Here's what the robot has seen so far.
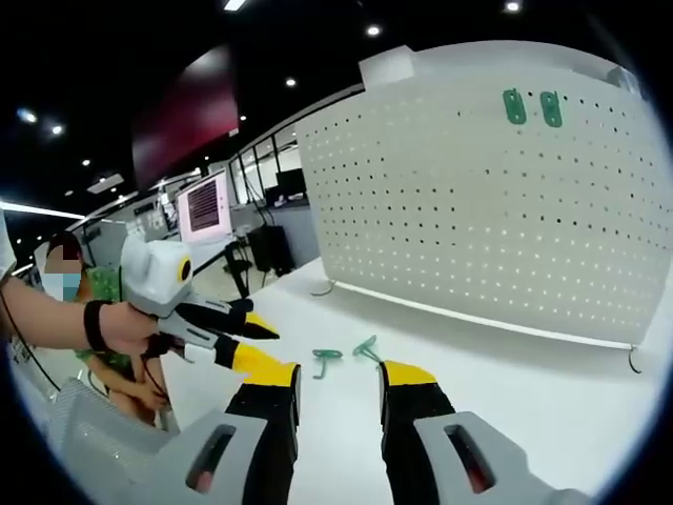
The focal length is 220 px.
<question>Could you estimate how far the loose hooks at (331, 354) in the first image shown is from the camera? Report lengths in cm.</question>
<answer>The depth is 29.9 cm.</answer>
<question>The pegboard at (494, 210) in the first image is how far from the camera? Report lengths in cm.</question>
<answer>I'd estimate 22.9 cm.</answer>
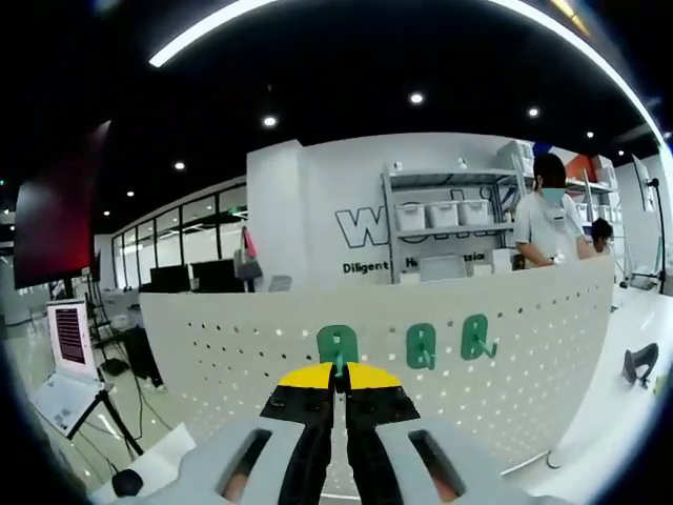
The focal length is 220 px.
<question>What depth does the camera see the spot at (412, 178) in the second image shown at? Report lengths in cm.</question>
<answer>Somewhere near 200.1 cm.</answer>
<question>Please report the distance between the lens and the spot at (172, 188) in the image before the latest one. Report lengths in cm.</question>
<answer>The camera is 443.0 cm from the spot at (172, 188) in the image before the latest one.</answer>
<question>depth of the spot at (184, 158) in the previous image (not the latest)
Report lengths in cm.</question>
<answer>51.3 cm from the camera.</answer>
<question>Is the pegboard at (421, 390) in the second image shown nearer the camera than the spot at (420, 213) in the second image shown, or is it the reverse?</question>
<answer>The pegboard at (421, 390) in the second image shown, by the look of it.</answer>
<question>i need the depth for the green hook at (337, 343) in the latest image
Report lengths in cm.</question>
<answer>The depth is 13.0 cm.</answer>
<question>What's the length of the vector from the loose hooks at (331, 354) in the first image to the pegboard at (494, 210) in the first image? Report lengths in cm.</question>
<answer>Close to 29.6 cm.</answer>
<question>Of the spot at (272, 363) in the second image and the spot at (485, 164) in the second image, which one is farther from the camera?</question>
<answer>I think the spot at (485, 164) in the second image.</answer>
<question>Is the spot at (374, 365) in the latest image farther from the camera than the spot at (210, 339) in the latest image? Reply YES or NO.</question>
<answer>NO</answer>
